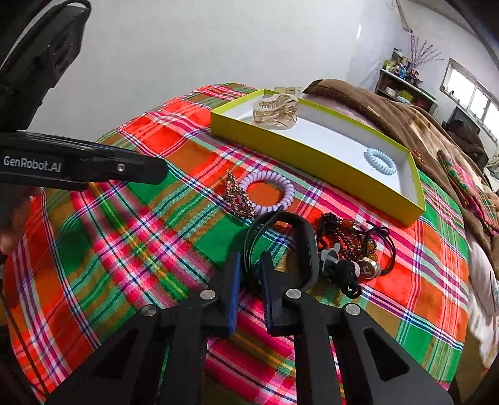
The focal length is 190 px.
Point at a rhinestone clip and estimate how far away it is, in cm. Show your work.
Pixel: (239, 199)
Opposite edges: (227, 202), (246, 191)
Size in the image = sqrt((246 - 227)**2 + (202 - 191)**2) = 22 px
Physical size ~ 1.9 cm
Depth = focal length * physical size / size in the image = 190 * 1.9 / 22 = 16.4 cm
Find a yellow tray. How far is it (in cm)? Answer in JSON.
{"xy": [312, 153], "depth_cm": 18.1}
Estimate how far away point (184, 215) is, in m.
0.157
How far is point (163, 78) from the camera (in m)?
0.676
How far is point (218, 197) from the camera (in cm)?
17.3
